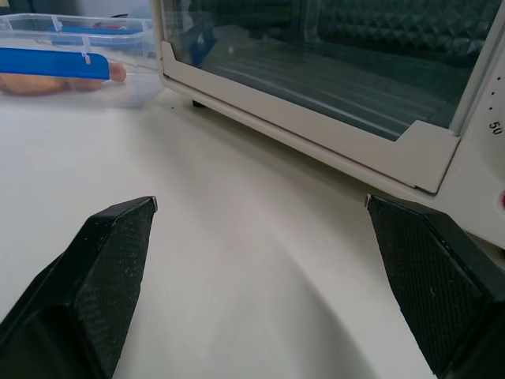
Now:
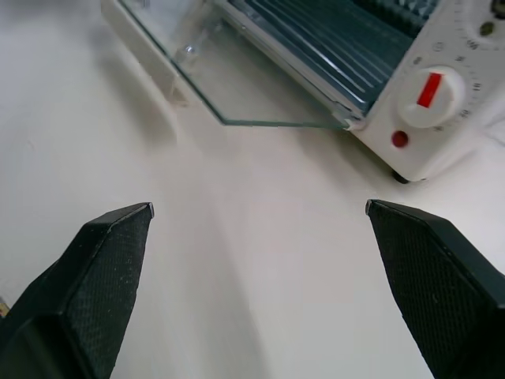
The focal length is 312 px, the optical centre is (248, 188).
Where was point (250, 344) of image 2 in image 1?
out of view
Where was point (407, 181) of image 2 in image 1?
out of view
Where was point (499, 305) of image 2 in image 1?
on the gripper
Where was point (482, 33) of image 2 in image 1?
out of view
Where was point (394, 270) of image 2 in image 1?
on the gripper
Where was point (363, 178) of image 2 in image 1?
hidden
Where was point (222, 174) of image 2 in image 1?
[191, 338]
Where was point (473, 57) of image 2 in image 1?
out of view
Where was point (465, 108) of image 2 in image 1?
out of view
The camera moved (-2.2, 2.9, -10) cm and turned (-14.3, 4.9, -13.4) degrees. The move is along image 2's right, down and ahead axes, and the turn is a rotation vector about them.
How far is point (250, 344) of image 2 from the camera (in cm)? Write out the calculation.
Same point in image 1: out of view, so can't triangulate
Depth by eye ≈ 15.0 cm
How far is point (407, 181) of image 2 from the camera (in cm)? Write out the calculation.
Same point in image 1: out of view, so can't triangulate
Depth by eye ≈ 26.3 cm
